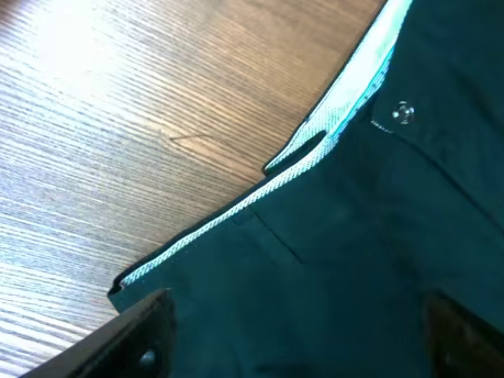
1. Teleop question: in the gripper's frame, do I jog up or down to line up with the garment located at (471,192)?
down
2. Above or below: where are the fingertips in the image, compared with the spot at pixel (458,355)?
above
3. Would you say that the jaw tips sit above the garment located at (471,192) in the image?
no
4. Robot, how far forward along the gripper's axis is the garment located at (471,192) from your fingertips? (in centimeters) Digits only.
16.4
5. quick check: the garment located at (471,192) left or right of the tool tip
right
